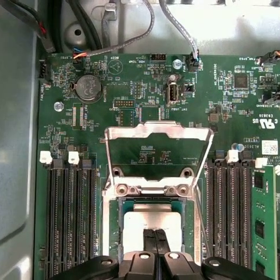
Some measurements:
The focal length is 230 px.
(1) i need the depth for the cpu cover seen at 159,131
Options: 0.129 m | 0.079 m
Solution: 0.129 m
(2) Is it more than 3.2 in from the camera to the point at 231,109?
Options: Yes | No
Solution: Yes
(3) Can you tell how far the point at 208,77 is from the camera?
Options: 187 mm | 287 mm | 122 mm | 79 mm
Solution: 187 mm
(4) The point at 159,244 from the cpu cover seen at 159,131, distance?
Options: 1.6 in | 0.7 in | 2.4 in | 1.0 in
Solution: 2.4 in
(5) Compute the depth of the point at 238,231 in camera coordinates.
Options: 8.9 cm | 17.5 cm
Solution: 17.5 cm
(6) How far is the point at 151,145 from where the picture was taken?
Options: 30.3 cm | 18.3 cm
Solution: 18.3 cm
